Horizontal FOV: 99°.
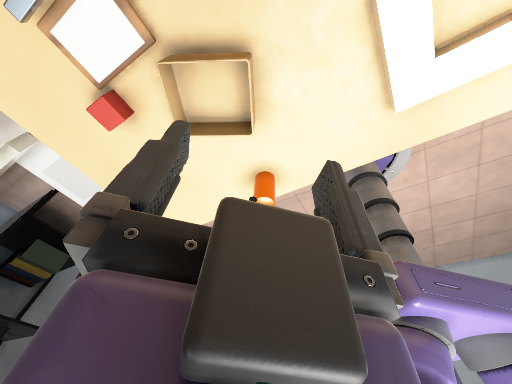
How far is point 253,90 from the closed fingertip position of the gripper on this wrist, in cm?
27.0

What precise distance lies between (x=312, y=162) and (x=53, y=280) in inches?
113.07

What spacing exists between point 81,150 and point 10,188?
223.6 cm

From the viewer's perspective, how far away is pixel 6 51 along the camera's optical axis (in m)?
0.373

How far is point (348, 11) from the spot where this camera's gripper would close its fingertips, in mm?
309

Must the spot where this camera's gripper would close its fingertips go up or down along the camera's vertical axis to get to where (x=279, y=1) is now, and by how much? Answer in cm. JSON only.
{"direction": "up", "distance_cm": 24.5}

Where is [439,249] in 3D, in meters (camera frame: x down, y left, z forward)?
(0.555, -1.771, 2.112)

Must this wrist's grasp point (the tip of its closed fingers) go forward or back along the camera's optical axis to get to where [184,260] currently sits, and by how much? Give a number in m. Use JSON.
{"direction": "back", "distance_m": 0.093}

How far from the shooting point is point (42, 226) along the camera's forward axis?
1.706 meters

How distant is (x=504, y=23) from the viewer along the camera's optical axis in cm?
29.4

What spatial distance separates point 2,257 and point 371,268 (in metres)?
2.975

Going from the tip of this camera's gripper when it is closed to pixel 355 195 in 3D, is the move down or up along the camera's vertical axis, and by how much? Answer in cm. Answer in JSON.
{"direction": "down", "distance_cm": 2.6}

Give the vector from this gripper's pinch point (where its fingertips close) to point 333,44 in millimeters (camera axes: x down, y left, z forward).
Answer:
(-204, -119, 182)

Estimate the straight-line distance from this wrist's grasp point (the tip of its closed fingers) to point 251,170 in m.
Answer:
0.353

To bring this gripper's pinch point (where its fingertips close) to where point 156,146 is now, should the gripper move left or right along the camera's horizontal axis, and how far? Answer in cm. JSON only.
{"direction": "left", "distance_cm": 5.2}

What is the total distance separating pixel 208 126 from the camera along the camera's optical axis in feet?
1.381

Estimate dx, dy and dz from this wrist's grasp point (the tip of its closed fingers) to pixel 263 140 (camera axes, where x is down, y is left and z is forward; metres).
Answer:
(-0.083, -0.015, 0.299)

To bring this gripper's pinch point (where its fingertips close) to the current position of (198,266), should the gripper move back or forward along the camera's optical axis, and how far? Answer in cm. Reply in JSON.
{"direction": "back", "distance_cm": 9.3}

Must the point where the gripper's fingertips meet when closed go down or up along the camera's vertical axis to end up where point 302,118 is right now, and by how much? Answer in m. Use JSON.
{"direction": "up", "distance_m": 0.117}

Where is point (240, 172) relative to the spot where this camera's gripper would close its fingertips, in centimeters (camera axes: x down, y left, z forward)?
(-2.2, 3.7, 35.7)
